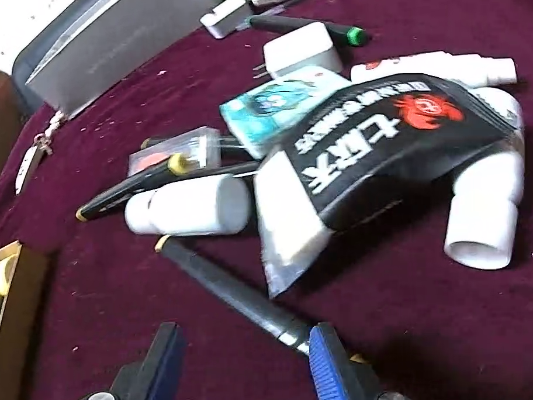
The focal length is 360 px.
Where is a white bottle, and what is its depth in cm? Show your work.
Location: (193, 209)
Endpoints: (187, 179), (189, 236)
Size in the image = sqrt((189 - 187)^2 + (236 - 179)^2) = 57 px
Real size: about 3.3 cm
Depth = focal length * real size / size in the image = 360 * 3.3 / 57 = 20.8 cm
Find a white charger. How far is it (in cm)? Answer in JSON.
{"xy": [301, 52], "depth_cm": 22.4}
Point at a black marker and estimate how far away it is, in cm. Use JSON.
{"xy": [239, 298], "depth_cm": 17.5}
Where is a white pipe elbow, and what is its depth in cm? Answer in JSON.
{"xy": [491, 204], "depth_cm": 11.5}
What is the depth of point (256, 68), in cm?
28.4
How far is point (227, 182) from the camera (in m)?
0.193
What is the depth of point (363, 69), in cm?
17.8
